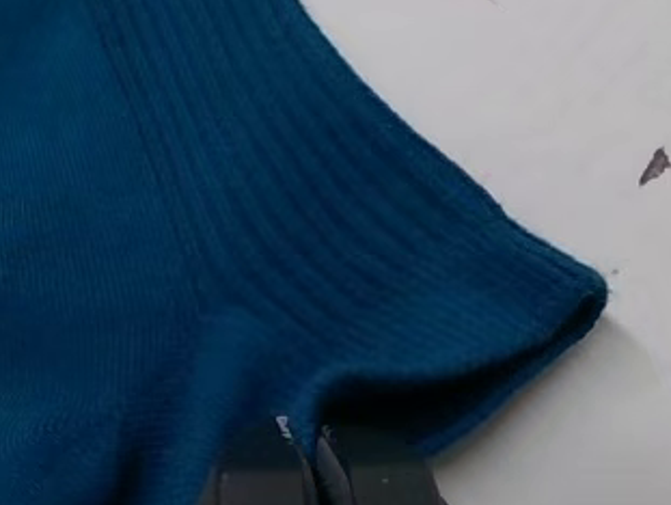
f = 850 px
* **the surface at (x=72, y=426) depth (cm):** 11
* **the surface at (x=452, y=372) depth (cm):** 11
* **the surface at (x=324, y=400) depth (cm):** 10
* **the surface at (x=452, y=143) depth (cm):** 13
